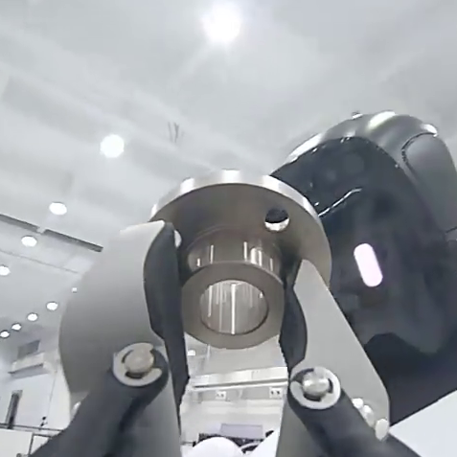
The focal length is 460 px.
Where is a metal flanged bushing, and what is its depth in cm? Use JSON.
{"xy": [243, 230], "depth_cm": 12.7}
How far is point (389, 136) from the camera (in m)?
0.38
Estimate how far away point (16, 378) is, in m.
6.69
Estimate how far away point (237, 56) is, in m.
3.46
